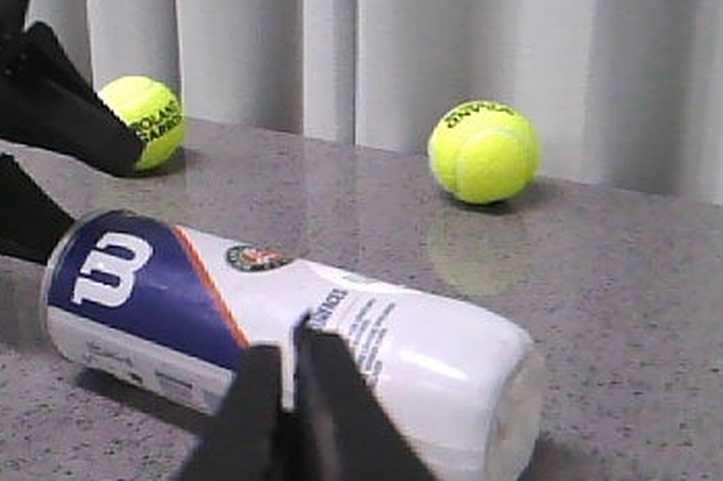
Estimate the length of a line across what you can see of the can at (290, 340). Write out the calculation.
Actual size: about 21.0 cm
Edge pixels: (54, 252), (538, 433)
Apparent size = sqrt((538 - 54)^2 + (433 - 252)^2) = 517 px
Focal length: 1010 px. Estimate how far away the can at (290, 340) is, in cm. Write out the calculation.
Depth = focal length * actual size / apparent size = 1010 * 21.0 / 517 = 41.0 cm
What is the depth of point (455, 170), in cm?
63.8
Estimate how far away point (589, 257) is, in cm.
58.5
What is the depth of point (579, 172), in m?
0.694
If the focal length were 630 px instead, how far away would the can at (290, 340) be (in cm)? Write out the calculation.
Depth = focal length * actual size / apparent size = 630 * 21.0 / 517 = 25.6 cm
